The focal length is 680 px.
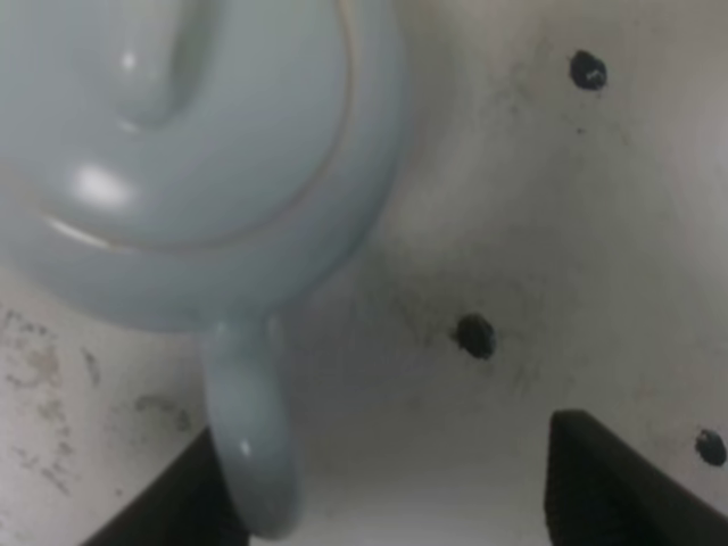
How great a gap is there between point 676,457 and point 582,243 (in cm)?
6.0

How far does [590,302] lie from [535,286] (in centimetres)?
1.5

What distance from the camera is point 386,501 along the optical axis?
16.3 cm

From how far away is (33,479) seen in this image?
0.15m

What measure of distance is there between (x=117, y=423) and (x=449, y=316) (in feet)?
0.26

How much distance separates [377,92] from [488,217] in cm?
4.0

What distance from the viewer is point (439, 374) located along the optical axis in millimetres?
165

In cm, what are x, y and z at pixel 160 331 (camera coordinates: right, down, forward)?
(-4.5, 1.2, 15.3)

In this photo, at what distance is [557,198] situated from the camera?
17.1 centimetres

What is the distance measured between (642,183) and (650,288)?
0.03 metres

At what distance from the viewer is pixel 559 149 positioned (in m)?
0.17

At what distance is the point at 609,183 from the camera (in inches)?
6.82

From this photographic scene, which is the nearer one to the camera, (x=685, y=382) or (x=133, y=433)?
(x=133, y=433)

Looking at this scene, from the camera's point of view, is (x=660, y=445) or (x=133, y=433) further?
(x=660, y=445)

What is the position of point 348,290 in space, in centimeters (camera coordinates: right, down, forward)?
(-0.3, 0.3, 16.1)

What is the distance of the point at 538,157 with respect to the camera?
0.557ft

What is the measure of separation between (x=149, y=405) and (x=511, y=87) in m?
0.11

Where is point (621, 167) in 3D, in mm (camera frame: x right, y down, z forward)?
(65, -28, 174)

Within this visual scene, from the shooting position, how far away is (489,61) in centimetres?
16.8

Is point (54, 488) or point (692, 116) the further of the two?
point (692, 116)

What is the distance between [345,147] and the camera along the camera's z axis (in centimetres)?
15.7
